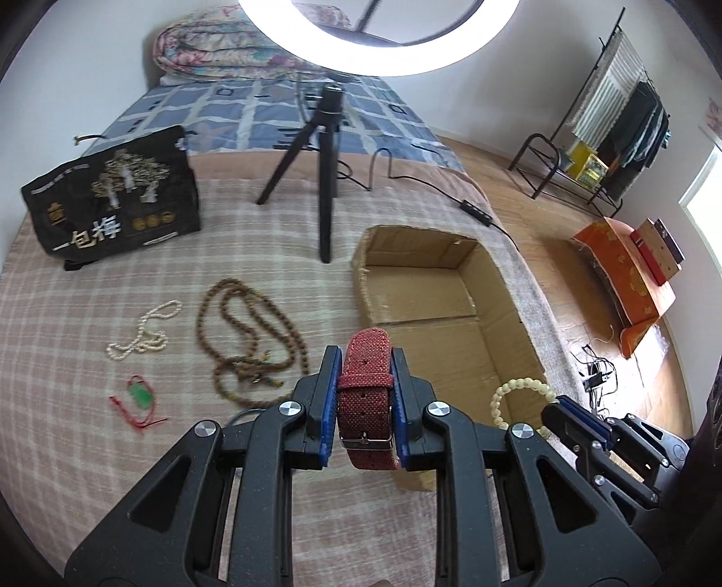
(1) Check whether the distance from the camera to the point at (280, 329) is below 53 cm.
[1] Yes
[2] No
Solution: [1]
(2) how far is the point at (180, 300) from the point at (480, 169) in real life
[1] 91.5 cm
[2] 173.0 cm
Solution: [2]
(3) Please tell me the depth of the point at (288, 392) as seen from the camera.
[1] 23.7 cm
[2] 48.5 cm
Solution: [1]
